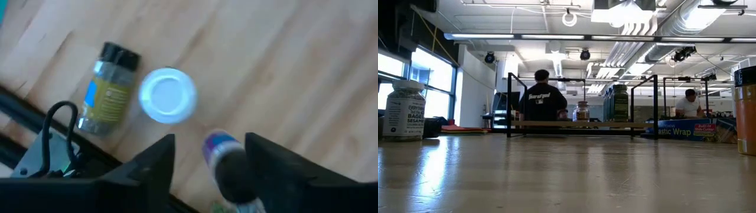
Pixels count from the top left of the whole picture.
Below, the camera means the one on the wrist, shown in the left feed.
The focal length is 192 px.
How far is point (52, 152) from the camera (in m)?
0.230
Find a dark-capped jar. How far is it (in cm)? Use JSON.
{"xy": [227, 168], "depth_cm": 17.4}
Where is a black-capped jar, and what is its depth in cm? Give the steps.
Location: (109, 88)
Edge pixels: (95, 135), (123, 47)
Apparent span = √((123 − 95)² + (135 − 47)²) = 92 px
Actual span ≈ 10.6 cm
Distance = focal length × actual span ÷ apparent span = 192 × 10.6 ÷ 92 = 22.1 cm
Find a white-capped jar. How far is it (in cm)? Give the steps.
Location: (168, 95)
Edge pixels: (138, 95), (197, 95)
Apparent span = 197 − 138 = 59 px
Actual span ≈ 4.7 cm
Distance = focal length × actual span ÷ apparent span = 192 × 4.7 ÷ 59 = 15.3 cm
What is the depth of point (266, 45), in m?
0.263
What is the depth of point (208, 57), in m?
0.260
